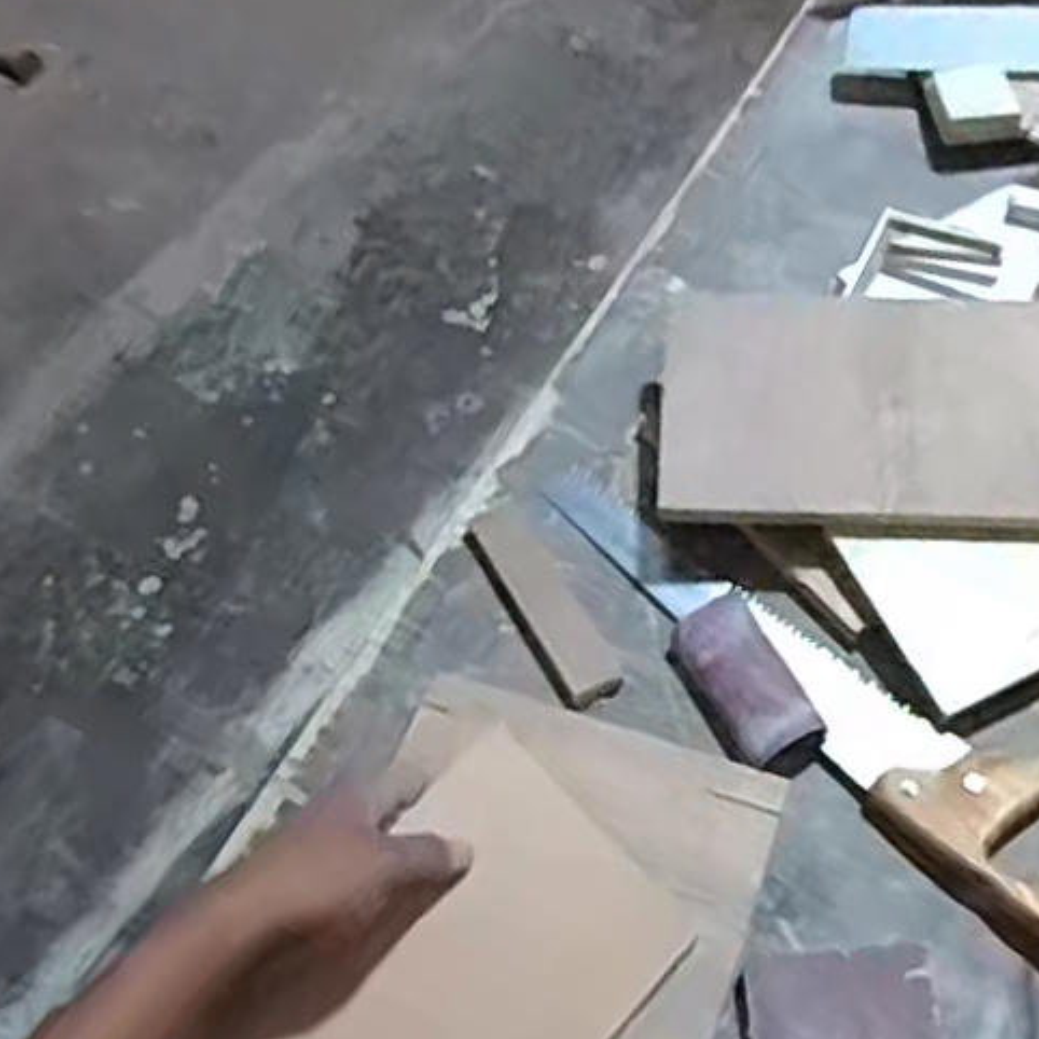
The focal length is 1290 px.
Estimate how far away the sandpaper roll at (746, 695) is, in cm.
74.0
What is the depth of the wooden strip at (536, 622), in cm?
79.0
